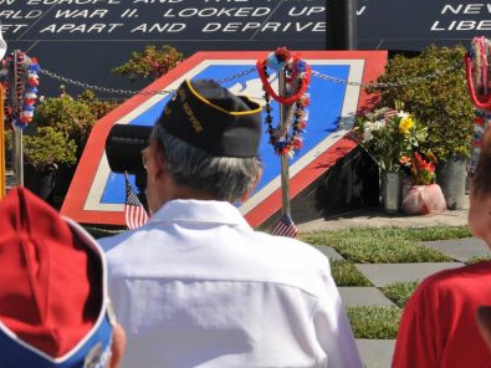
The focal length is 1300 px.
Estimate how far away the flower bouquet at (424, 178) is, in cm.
791.8
